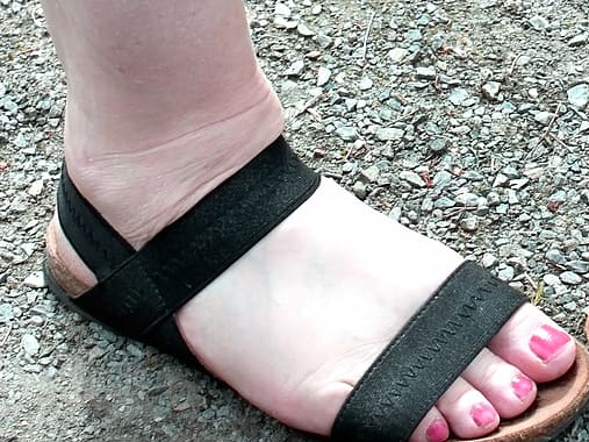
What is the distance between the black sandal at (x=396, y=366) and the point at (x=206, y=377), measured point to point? Between the black sandal at (x=396, y=366) and the point at (x=206, y=377), the distance is 3.5 in.
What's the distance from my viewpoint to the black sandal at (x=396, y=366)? In camera coordinates, the black sandal at (x=396, y=366) has a depth of 35.4 in.
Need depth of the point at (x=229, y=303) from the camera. Measured from the camera, the point at (x=229, y=303) is 35.8 in away.
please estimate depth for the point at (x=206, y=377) Along the camera's viewing axis, the point at (x=206, y=377) is 36.9 in out.
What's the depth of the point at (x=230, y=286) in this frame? The point at (x=230, y=286) lies at roughly 35.9 in from the camera.
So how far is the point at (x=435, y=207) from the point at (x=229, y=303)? The Euclidean distance from the point at (x=435, y=207) to the point at (x=229, y=303) measures 5.1 in.
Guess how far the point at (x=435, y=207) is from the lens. The z-distance from the camera to the point at (x=435, y=207) is 39.7 in.
